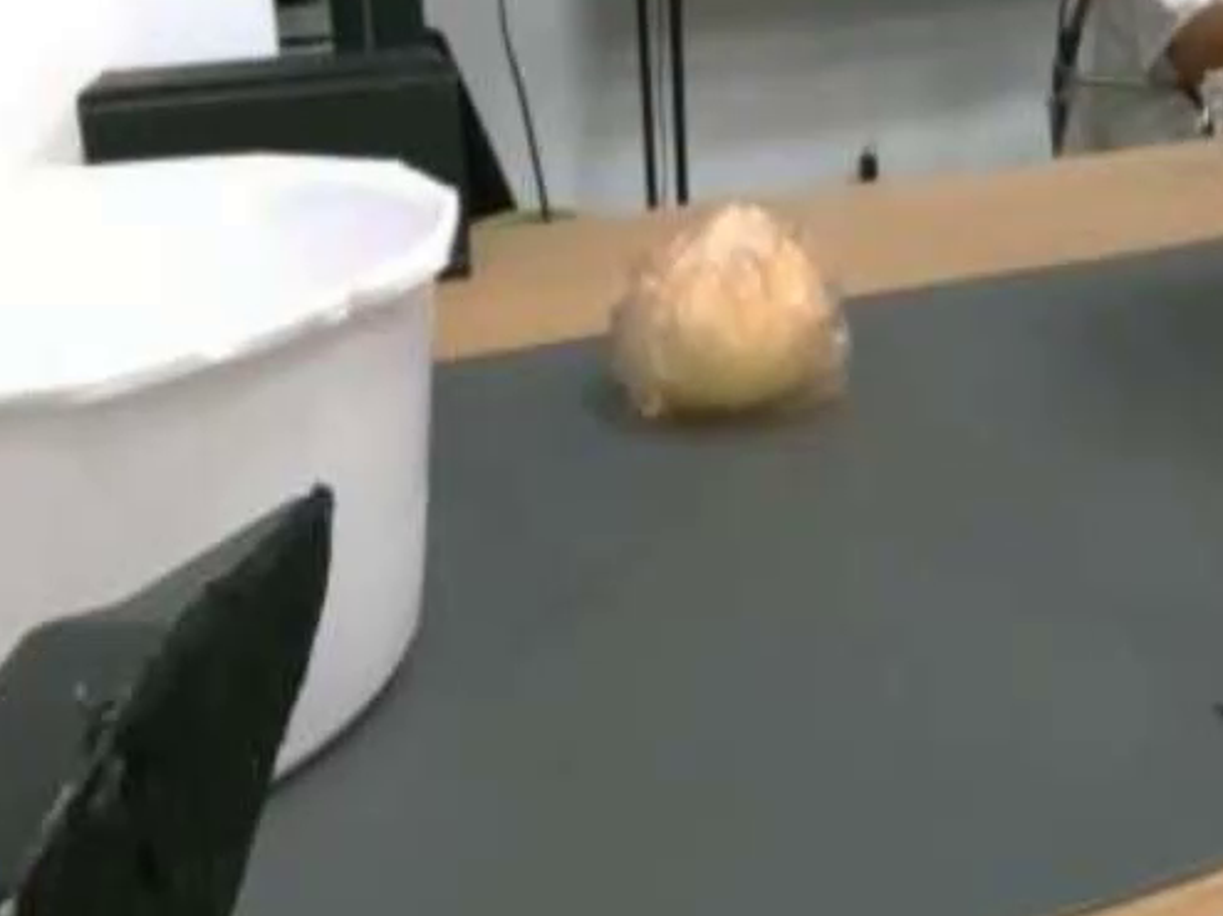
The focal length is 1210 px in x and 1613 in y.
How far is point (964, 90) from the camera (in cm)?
335.6
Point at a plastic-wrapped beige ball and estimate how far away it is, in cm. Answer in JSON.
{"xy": [724, 323], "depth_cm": 47.2}
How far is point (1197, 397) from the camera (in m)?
0.515
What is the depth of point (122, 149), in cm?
63.9
